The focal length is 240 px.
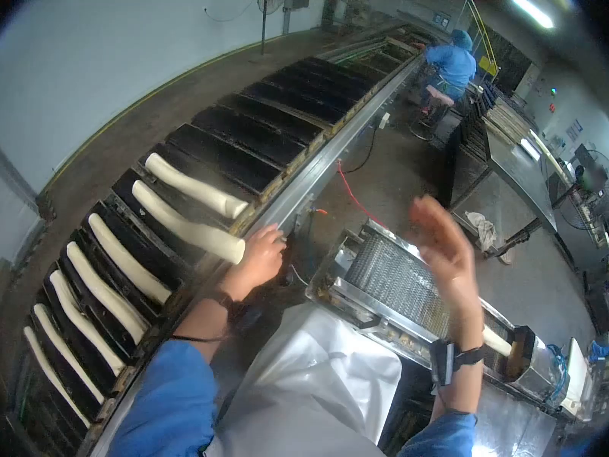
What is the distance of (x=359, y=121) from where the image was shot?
31.77 inches

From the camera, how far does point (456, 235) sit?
258 mm

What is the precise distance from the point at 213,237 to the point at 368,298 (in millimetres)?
378

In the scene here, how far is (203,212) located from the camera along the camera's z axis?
0.466m

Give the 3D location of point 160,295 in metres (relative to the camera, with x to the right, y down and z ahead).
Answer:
(-0.286, 0.133, 0.391)

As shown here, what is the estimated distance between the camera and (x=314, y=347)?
1.816 feet

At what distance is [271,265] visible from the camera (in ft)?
1.571

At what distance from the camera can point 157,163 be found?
1.757ft

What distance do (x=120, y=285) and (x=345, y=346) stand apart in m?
0.647

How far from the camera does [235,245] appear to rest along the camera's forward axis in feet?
1.371

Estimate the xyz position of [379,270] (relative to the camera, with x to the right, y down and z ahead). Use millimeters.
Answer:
(194, 106, 579)

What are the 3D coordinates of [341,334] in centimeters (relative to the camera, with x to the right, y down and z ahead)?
(11.9, 33.1, 67.7)

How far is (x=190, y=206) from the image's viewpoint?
0.463 meters

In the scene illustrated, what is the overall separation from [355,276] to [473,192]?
150.3cm

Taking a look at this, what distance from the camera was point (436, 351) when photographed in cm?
26.2
